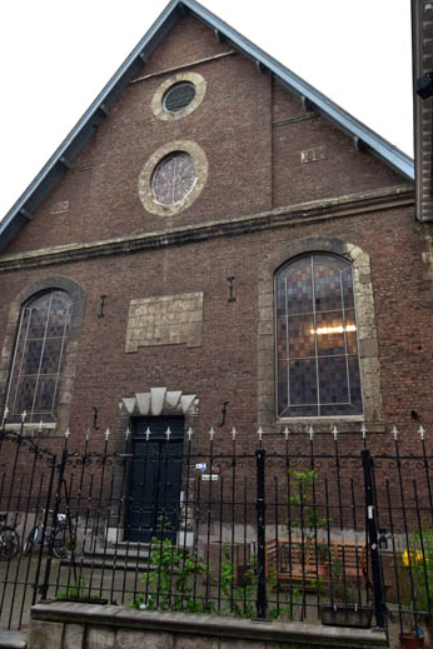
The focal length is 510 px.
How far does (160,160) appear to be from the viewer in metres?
14.7

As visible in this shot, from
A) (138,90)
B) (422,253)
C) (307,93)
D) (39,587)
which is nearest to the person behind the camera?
(39,587)

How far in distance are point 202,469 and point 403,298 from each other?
18.0 ft

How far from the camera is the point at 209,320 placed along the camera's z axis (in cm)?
1214

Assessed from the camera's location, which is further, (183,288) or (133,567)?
(183,288)

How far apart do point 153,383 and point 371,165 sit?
730 cm

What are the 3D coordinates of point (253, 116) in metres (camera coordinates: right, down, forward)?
(1.01, -5.69, 13.83)

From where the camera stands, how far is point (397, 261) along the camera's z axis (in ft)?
36.2

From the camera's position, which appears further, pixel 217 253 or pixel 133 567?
pixel 217 253

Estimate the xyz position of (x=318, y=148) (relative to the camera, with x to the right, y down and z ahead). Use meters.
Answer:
(2.57, -4.46, 12.81)

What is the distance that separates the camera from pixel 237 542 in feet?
31.6

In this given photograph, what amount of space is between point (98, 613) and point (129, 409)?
6829 millimetres

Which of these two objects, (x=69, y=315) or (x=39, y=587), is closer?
(x=39, y=587)

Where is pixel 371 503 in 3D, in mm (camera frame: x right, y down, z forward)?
(1620, 1875, 5456)

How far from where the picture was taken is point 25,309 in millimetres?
14609

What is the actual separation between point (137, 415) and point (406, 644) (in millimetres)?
7761

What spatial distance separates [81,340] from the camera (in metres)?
13.2

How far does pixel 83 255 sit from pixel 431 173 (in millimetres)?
9079

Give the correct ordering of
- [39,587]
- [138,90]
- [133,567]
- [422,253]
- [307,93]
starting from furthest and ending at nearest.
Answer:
[138,90]
[307,93]
[422,253]
[133,567]
[39,587]

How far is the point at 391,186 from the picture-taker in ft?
38.0

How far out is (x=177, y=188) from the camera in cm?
1417

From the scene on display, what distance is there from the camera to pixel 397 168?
11308 mm

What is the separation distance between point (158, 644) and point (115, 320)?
29.0 feet
